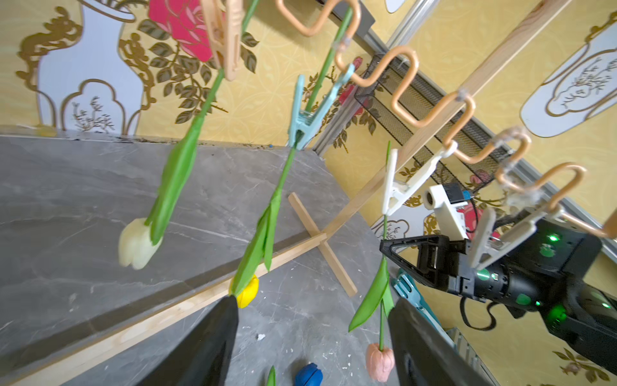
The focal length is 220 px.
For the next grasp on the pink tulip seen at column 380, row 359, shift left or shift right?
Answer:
right
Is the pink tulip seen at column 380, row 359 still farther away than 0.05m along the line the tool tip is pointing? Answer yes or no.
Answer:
Yes.
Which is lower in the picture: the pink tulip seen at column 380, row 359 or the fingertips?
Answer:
The pink tulip seen at column 380, row 359.
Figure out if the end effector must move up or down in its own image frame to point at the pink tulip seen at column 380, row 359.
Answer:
down
